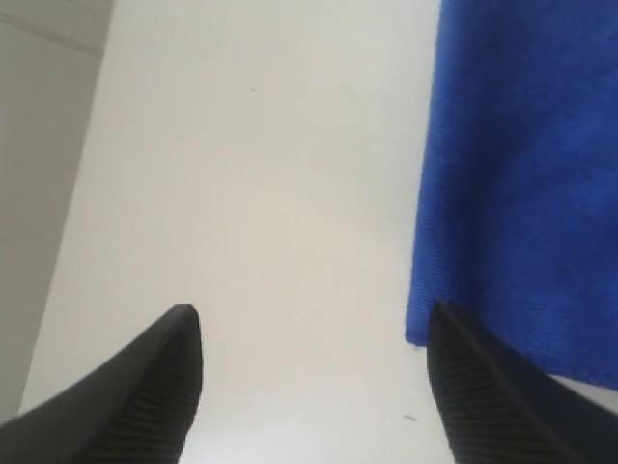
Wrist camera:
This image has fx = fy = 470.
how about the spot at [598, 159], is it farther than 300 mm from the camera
No
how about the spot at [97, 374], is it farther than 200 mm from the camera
No
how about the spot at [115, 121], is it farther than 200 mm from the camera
Yes
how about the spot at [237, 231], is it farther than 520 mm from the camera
No
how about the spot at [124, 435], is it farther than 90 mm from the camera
No
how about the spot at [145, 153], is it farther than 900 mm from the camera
No
